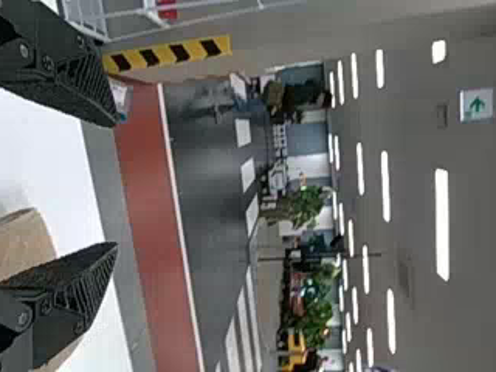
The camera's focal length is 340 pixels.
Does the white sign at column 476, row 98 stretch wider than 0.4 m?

no

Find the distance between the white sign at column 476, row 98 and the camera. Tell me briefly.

Around 2.57 m.

